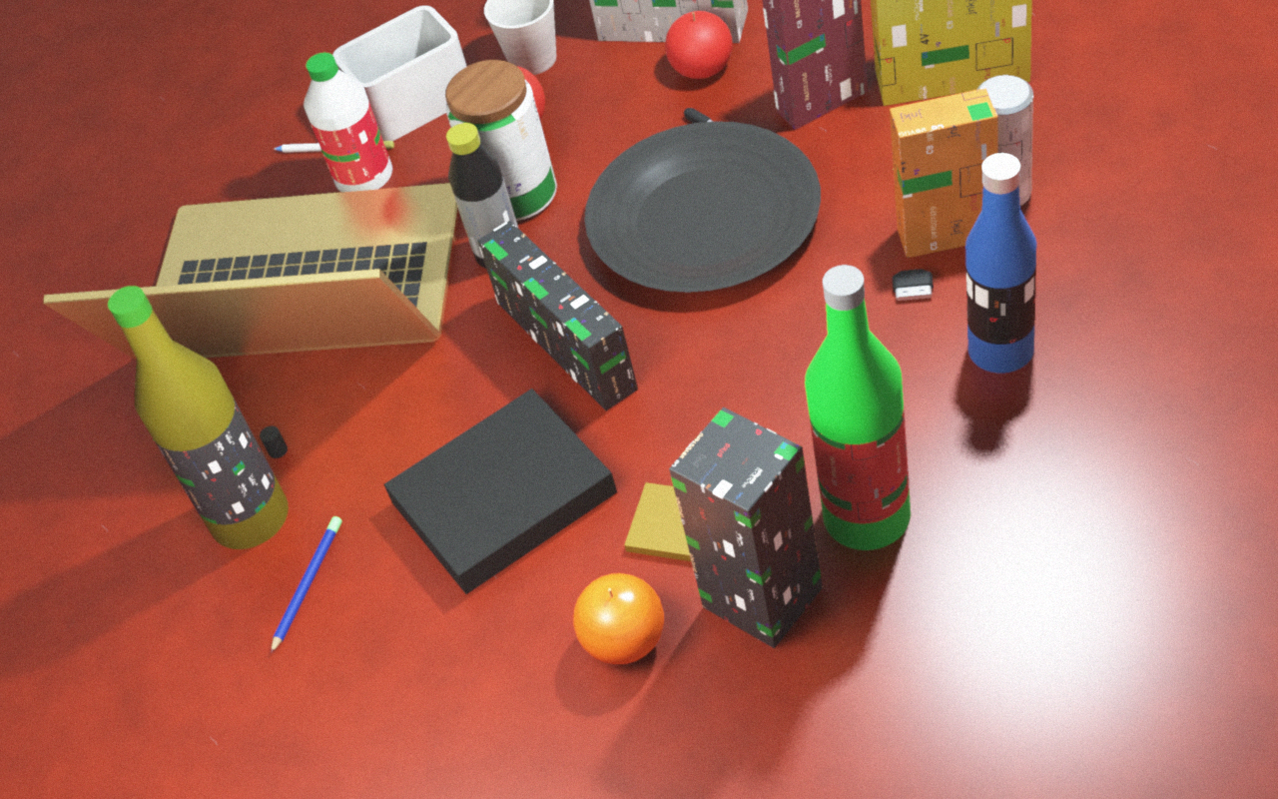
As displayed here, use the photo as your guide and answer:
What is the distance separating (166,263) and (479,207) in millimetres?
370

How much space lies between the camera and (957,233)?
1.70 metres

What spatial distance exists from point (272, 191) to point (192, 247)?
11.2 centimetres

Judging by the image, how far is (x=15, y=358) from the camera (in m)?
1.83

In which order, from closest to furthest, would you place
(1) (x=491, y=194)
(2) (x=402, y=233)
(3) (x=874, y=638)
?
(3) (x=874, y=638) < (1) (x=491, y=194) < (2) (x=402, y=233)

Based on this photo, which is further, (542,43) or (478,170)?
(542,43)

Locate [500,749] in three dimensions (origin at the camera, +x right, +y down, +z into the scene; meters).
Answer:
(-0.113, 0.287, 1.452)

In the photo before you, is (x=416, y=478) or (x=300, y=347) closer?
(x=416, y=478)

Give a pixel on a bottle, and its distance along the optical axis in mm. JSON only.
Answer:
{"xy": [1000, 274], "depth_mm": 1511}

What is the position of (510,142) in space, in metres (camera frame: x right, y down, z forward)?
(-0.127, -0.254, 1.749)

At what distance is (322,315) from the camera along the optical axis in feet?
5.44

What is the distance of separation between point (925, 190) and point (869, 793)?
22.74 inches

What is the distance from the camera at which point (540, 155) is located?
1792mm

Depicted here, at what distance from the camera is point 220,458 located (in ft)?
5.01

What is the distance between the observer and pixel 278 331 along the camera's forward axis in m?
1.70

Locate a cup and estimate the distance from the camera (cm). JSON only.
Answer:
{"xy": [524, 32], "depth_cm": 192.0}

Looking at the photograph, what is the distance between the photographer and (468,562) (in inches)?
60.45

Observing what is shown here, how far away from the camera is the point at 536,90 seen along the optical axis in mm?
1879

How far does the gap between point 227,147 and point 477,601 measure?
0.71 meters
